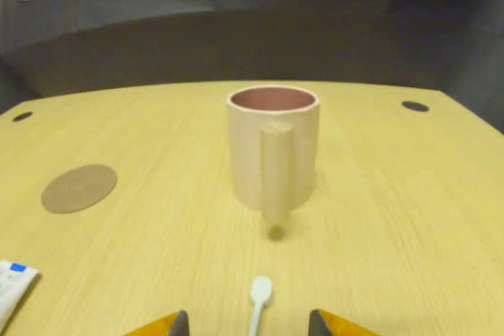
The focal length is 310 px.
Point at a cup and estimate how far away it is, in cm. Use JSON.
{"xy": [265, 131], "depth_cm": 21.2}
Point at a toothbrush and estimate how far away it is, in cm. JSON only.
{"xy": [261, 296], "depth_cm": 19.9}
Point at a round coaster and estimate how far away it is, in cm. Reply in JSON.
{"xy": [78, 189], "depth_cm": 32.5}
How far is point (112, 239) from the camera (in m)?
0.26
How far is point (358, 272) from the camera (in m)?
0.22
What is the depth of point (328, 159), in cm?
36.3
